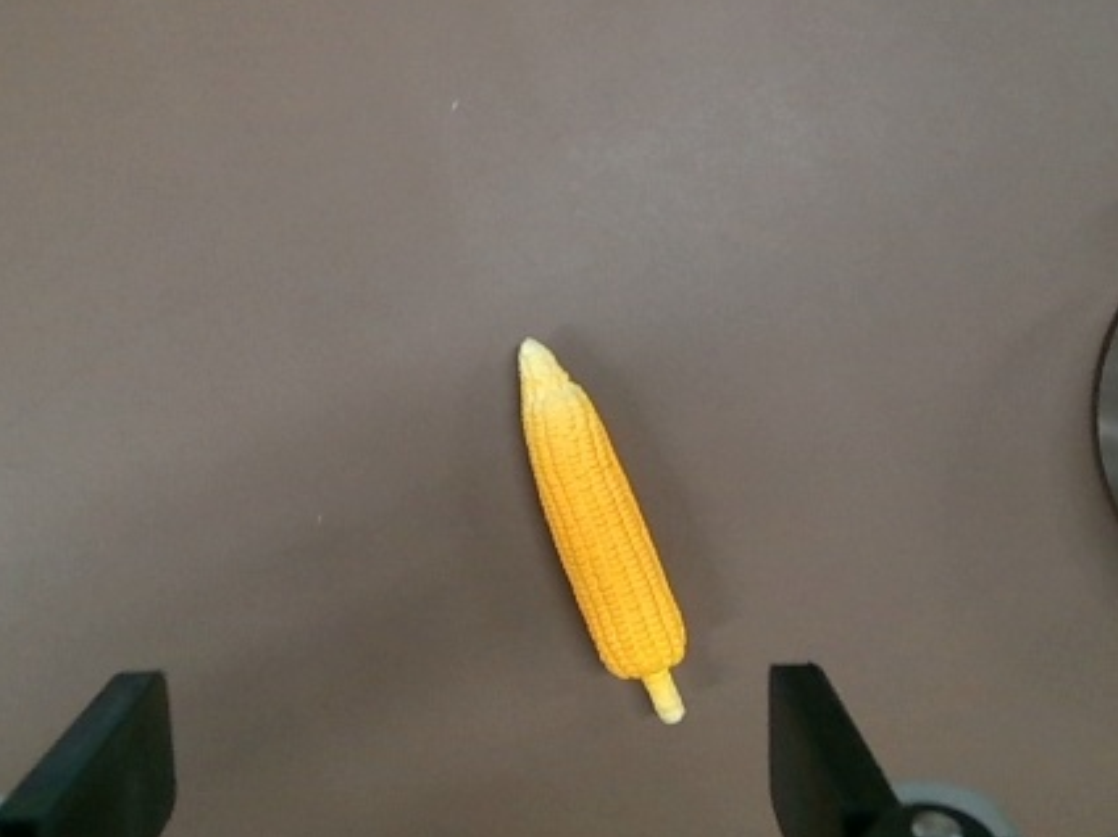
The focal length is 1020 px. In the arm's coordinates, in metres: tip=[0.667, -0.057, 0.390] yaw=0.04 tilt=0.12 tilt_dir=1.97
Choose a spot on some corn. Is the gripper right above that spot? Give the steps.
Corn: pixel (603, 527)
Spot straight below the gripper: (542, 422)
Error right in the picture ≈ 0.030 m
Error up in the picture ≈ -0.052 m
Picture right, in the arm's axes = (cos(yaw), sin(yaw)) = (cos(0.04), sin(0.04)) = (0.999, 0.040)
Picture up, in the arm's axes = (-sin(yaw), cos(yaw)) = (-0.040, 0.999)
Move = error right × picture right + error up × picture up = 0.030 × (0.999, 0.040) + (-0.052) × (-0.040, 0.999) = (0.032, -0.051) m
New position = tip + move = (0.667, -0.057) + (0.032, -0.051) = (0.699, -0.108) m
Length of the move = √(0.032² + (-0.051)²) = 0.060 m
Lined up (within 0.02 m)? 0.060 ≥ 0.02, so no
